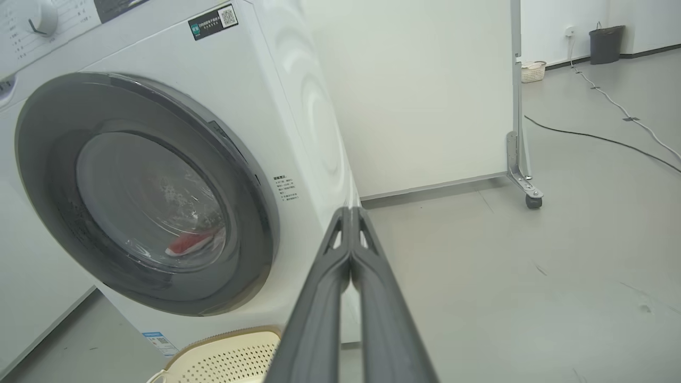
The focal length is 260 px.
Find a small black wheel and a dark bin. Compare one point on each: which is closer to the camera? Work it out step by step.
Small black wheel: at (533, 202), depth ≈ 82.3 cm
Dark bin: at (606, 38), depth ≈ 191.3 cm
Comparison: 82.3 < 191.3
Answer: small black wheel
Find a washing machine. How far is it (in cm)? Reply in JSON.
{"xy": [181, 174], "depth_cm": 47.7}
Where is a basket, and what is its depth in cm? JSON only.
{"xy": [535, 67], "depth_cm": 218.5}
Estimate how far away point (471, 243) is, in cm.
79.1
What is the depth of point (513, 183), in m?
1.004
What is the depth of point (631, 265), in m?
0.566
